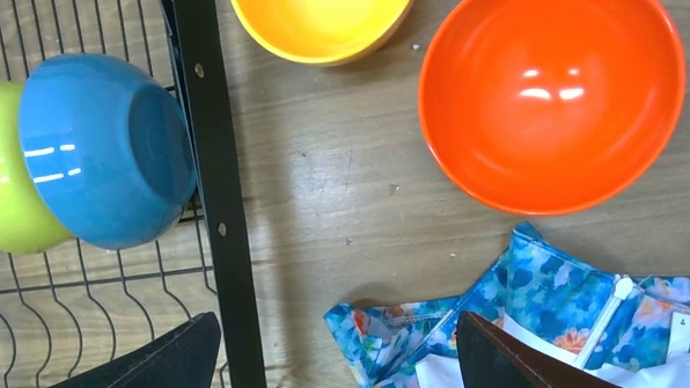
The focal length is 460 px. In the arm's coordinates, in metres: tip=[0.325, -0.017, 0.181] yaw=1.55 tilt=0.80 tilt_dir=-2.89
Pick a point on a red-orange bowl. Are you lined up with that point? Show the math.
Red-orange bowl: at (553, 93)
Spot straight below the gripper: (408, 266)
Offset right in the picture ≈ 0.080 m
Offset up in the picture ≈ 0.094 m
Picture right, in the arm's axes = (cos(yaw), sin(yaw)) = (cos(1.55), sin(1.55)) = (0.021, 1.000)
Picture up, in the arm's axes = (-sin(yaw), cos(yaw)) = (-1.000, 0.021)
Move = offset right × picture right + offset up × picture up = 0.080 × (0.021, 1.000) + 0.094 × (-1.000, 0.021) = (-0.092, 0.082) m
Target = tip + move = (0.325, -0.017) + (-0.092, 0.082) = (0.233, 0.065) m
Distance to move = √((-0.092)² + 0.082²) = 0.123 m
Lined up (within 0.02 m)? 0.123 ≥ 0.02, so no
